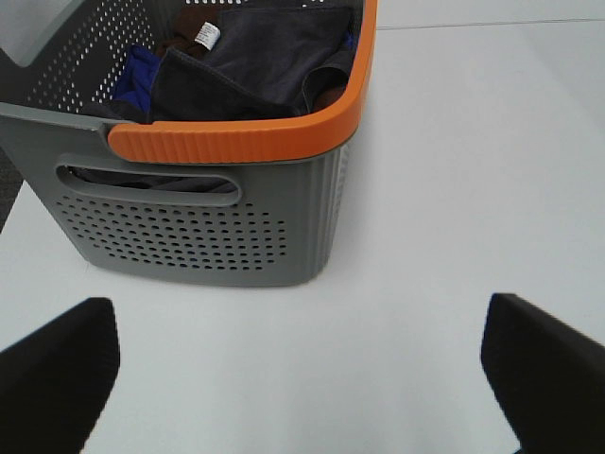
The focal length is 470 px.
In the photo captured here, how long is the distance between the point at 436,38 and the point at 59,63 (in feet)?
1.660

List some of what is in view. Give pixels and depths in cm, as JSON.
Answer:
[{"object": "grey perforated basket", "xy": [198, 228], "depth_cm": 33.6}, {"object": "towel", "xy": [270, 61], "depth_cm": 51.6}]

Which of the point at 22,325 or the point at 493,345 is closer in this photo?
the point at 493,345

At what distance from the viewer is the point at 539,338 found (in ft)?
0.319

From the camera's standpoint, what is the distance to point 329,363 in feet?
1.196

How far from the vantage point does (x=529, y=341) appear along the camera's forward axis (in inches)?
3.96

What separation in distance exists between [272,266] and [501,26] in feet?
1.826

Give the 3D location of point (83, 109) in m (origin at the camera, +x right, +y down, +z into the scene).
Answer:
(-0.200, -0.090, 0.435)

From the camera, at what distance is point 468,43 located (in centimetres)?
67.0

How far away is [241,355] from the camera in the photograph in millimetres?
369

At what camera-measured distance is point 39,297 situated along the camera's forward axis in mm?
404

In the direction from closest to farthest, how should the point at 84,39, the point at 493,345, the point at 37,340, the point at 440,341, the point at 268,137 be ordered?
the point at 37,340 < the point at 493,345 < the point at 268,137 < the point at 440,341 < the point at 84,39

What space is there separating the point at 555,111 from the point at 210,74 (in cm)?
41.4

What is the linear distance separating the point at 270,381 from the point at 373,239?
16.2cm

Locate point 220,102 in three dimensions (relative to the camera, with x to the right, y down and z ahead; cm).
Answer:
(-7.5, -9.8, 44.1)

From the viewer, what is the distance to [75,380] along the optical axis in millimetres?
99

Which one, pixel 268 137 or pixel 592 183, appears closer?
pixel 268 137

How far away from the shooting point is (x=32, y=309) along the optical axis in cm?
39.6
